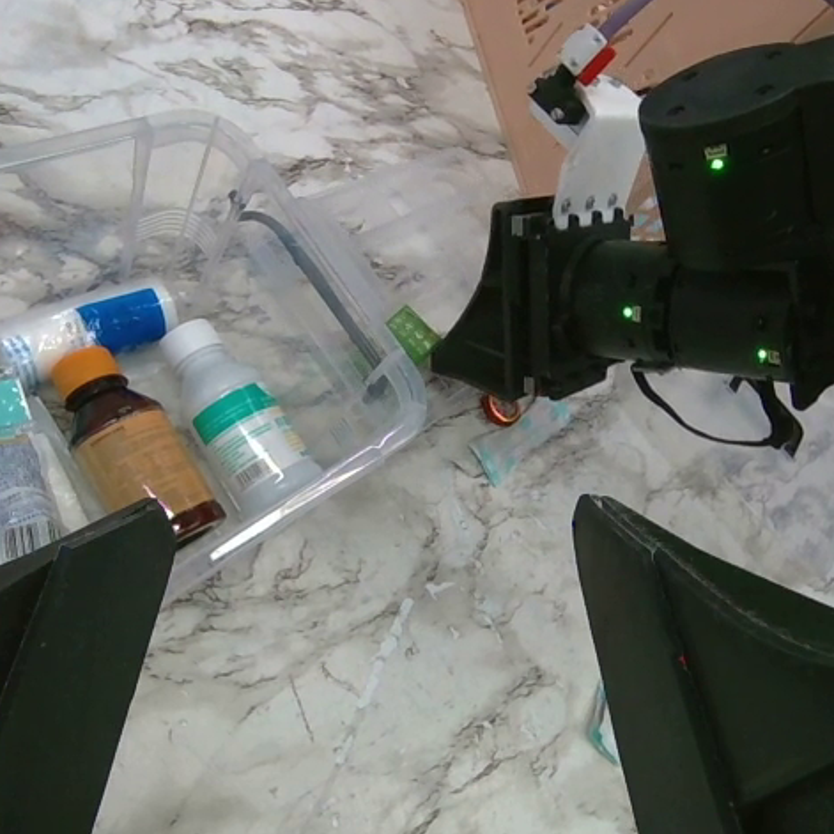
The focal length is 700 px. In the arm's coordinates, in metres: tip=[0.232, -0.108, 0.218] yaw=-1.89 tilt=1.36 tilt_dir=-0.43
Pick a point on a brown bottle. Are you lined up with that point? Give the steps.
Brown bottle: at (124, 443)
Spot straight below the gripper: (190, 648)
Gap right in the picture ~ -0.045 m
Gap up in the picture ~ 0.077 m
Picture right, in the arm's axes = (cos(yaw), sin(yaw)) = (cos(-1.89), sin(-1.89)) = (-0.314, -0.949)
Picture up, in the arm's axes = (-sin(yaw), cos(yaw)) = (0.949, -0.314)
Move = gap right * picture right + gap up * picture up = -0.045 * (-0.314, -0.949) + 0.077 * (0.949, -0.314) = (0.087, 0.019) m
New position = tip + move = (0.232, -0.108) + (0.087, 0.019) = (0.319, -0.089) m
Length of the move = sqrt(0.087**2 + 0.019**2) = 0.089 m
Lined up (within 0.02 m)? 0.089 >= 0.02, so no
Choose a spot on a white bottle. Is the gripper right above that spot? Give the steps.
White bottle: at (259, 459)
Spot straight below the gripper: (190, 648)
Gap right in the picture ~ 0.014 m
Gap up in the picture ~ 0.079 m
Picture right, in the arm's axes = (cos(yaw), sin(yaw)) = (cos(-1.89), sin(-1.89)) = (-0.314, -0.949)
Picture up, in the arm's axes = (-sin(yaw), cos(yaw)) = (0.949, -0.314)
Move = gap right * picture right + gap up * picture up = 0.014 * (-0.314, -0.949) + 0.079 * (0.949, -0.314) = (0.071, -0.038) m
New position = tip + move = (0.232, -0.108) + (0.071, -0.038) = (0.303, -0.146) m
Length of the move = sqrt(0.071**2 + (-0.038)**2) = 0.081 m
Lined up (within 0.02 m)? 0.081 >= 0.02, so no
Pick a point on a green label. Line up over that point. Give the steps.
Green label: at (250, 399)
Spot straight below the gripper: (190, 648)
Gap right in the picture ~ 0.007 m
Gap up in the picture ~ 0.108 m
Picture right, in the arm's axes = (cos(yaw), sin(yaw)) = (cos(-1.89), sin(-1.89)) = (-0.314, -0.949)
Picture up, in the arm's axes = (-sin(yaw), cos(yaw)) = (0.949, -0.314)
Move = gap right * picture right + gap up * picture up = 0.007 * (-0.314, -0.949) + 0.108 * (0.949, -0.314) = (0.100, -0.041) m
New position = tip + move = (0.232, -0.108) + (0.100, -0.041) = (0.332, -0.149) m
Length of the move = sqrt(0.100**2 + (-0.041)**2) = 0.108 m
Lined up already (within 0.02 m)? 0.108 >= 0.02, so no
